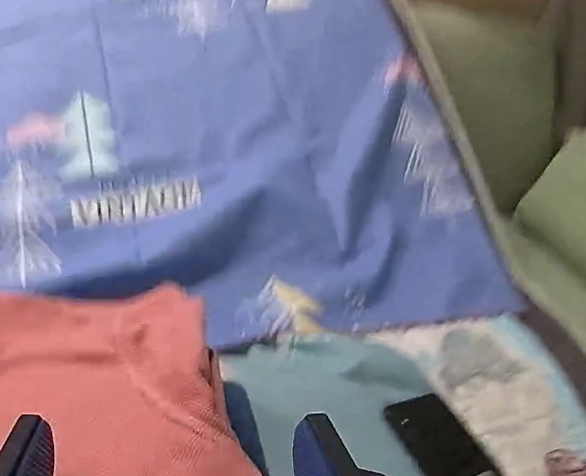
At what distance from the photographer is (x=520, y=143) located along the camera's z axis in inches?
38.54

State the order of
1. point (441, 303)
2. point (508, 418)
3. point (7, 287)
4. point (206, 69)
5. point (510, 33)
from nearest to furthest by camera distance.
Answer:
1. point (508, 418)
2. point (7, 287)
3. point (441, 303)
4. point (206, 69)
5. point (510, 33)

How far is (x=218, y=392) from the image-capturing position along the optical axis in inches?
9.81

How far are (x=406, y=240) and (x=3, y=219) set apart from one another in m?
0.533

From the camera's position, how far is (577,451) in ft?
1.451

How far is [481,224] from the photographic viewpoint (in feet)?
2.518

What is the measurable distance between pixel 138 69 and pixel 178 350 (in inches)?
24.75

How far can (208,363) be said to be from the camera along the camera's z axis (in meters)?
0.264

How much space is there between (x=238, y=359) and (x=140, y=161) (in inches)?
14.06

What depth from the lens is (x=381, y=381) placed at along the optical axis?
0.454 m

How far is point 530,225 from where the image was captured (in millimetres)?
923

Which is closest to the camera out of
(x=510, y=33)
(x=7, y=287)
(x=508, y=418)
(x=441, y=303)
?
(x=508, y=418)

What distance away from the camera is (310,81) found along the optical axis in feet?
2.691

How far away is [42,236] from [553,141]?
3.260 ft

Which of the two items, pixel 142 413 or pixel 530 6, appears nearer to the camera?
pixel 142 413

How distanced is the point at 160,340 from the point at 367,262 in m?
0.426

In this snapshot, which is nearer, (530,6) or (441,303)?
(441,303)

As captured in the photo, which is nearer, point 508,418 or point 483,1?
point 508,418

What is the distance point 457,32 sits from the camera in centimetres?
93.2

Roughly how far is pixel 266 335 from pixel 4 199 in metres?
0.388

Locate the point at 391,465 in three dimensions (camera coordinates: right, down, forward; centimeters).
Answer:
(8.1, 16.8, 37.3)

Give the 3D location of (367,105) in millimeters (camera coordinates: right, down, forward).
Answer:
(122, -208, 818)

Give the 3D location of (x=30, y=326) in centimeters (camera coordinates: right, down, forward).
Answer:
(-16.2, 5.4, 29.7)
